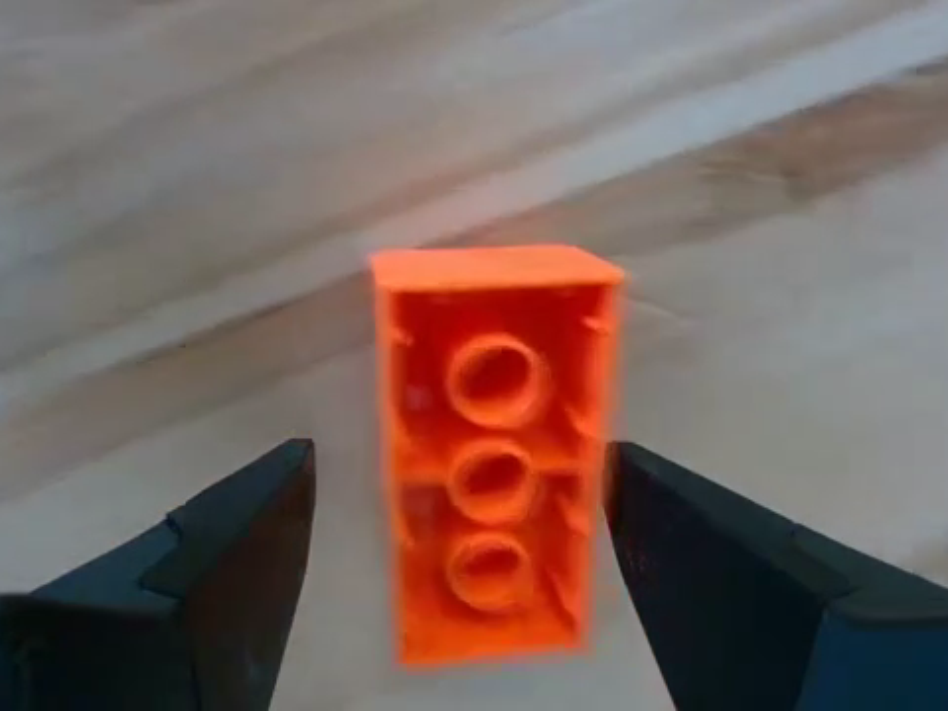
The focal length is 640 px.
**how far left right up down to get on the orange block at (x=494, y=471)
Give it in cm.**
right 0.3, up 0.6

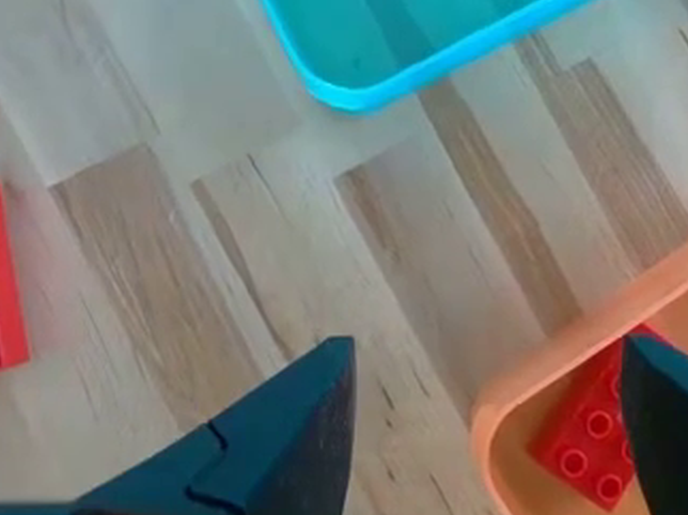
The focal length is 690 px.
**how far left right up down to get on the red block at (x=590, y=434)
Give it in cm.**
right 4.5, down 9.2

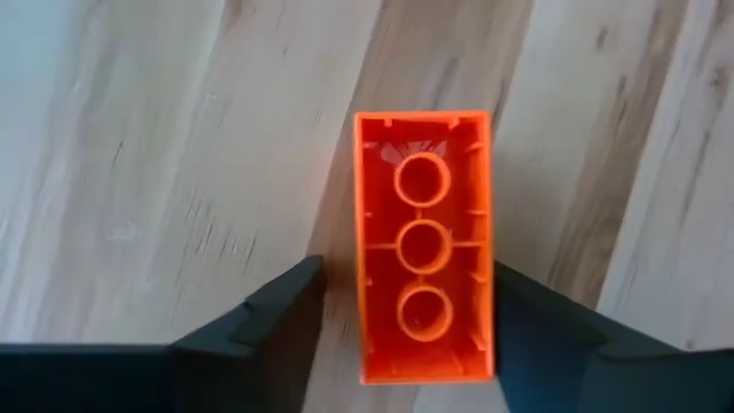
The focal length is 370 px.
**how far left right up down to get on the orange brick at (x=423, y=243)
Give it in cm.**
right 0.3, up 1.7

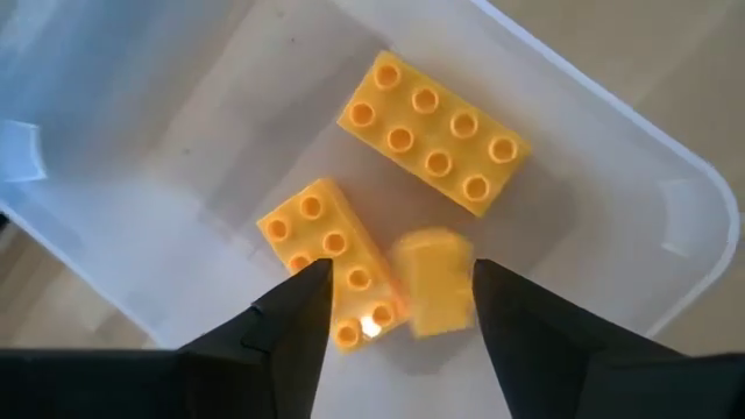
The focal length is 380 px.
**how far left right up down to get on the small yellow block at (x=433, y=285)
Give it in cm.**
right 0.9, down 0.9

